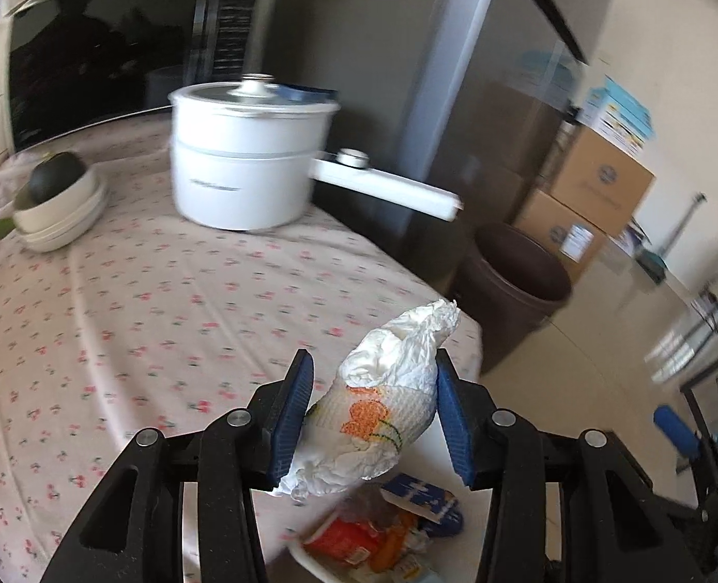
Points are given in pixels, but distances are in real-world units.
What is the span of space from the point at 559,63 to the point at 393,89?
21.00 inches

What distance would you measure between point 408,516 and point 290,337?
0.336 metres

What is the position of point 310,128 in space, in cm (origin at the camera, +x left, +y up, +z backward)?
(6.2, 20.0, -35.4)

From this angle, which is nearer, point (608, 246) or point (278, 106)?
point (278, 106)

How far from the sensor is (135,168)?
1.466 feet

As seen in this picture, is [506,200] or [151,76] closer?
[151,76]

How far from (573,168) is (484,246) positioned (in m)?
0.574

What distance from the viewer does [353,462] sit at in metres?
0.092

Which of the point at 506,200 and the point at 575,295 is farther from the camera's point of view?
the point at 575,295

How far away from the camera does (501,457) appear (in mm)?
64

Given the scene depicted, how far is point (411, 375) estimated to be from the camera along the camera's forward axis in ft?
0.338

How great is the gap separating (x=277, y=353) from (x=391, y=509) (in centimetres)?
32.1

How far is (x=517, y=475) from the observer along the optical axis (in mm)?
53

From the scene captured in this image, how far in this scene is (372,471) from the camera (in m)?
0.095

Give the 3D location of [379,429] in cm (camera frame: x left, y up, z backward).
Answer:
(-0.6, -4.4, -9.5)

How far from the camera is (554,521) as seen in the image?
1.495ft

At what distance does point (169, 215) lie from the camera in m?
0.402

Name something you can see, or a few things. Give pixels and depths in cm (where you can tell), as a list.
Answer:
- microwave [116,57]
- white pot [245,175]: 34.7 cm
- table [116,315]: 26.3 cm
- dark squash [57,175]
- crumpled white paper towel [390,382]: 10.3 cm
- white trash bin [317,563]
